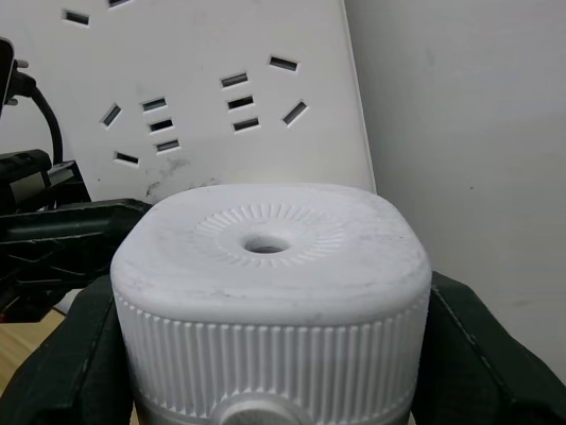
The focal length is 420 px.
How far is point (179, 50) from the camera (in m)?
0.107
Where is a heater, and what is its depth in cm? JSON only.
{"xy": [270, 299], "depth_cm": 6.0}
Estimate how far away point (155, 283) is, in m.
0.065
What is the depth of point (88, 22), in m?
0.111
